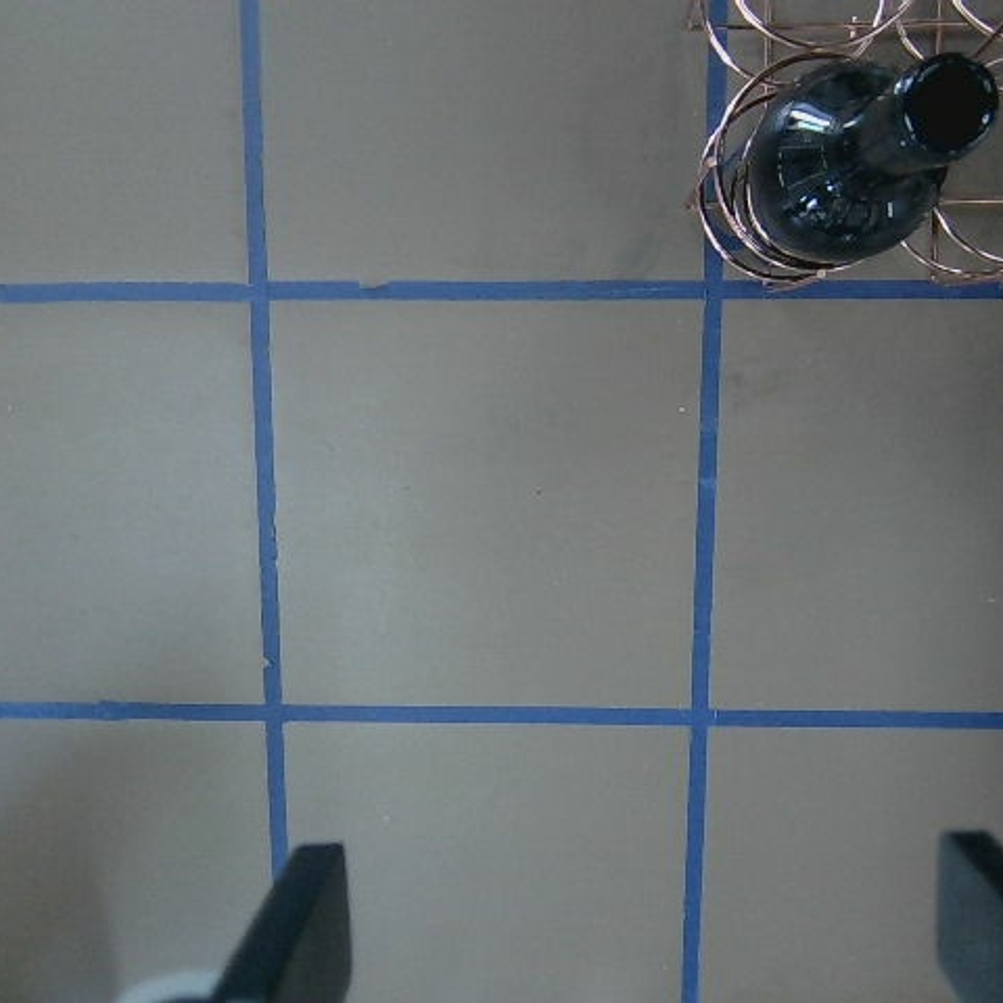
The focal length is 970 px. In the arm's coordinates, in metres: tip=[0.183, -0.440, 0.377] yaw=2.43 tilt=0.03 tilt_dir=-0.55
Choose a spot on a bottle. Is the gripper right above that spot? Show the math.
Bottle: at (849, 151)
Spot straight below the gripper: (611, 538)
Gap right in the picture ≈ 0.076 m
Gap up in the picture ≈ 0.155 m
Picture right, in the arm's axes = (cos(yaw), sin(yaw)) = (cos(2.43), sin(2.43)) = (-0.757, 0.653)
Picture up, in the arm's axes = (-sin(yaw), cos(yaw)) = (-0.653, -0.757)
Move = gap right × picture right + gap up × picture up = 0.076 × (-0.757, 0.653) + 0.155 × (-0.653, -0.757) = (-0.159, -0.068) m
Target = tip + move = (0.183, -0.440) + (-0.159, -0.068) = (0.024, -0.508) m
Distance to move = √((-0.159)² + (-0.068)²) = 0.173 m
Lined up (within 0.02 m)? 0.173 ≥ 0.02, so no
